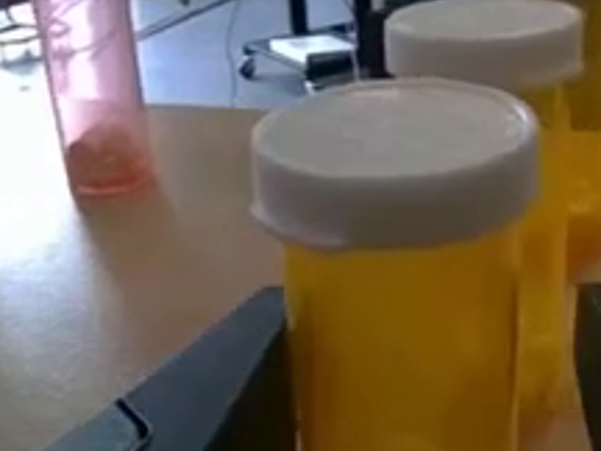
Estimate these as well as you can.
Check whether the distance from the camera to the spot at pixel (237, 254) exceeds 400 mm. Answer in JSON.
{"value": false}
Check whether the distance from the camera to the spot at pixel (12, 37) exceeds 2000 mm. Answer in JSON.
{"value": true}
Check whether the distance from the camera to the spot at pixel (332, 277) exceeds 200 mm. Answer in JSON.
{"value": false}
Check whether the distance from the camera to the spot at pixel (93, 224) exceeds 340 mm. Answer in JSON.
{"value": false}
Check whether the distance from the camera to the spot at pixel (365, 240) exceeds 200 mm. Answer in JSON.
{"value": false}
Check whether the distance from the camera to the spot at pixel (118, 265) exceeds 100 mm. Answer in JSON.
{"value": true}
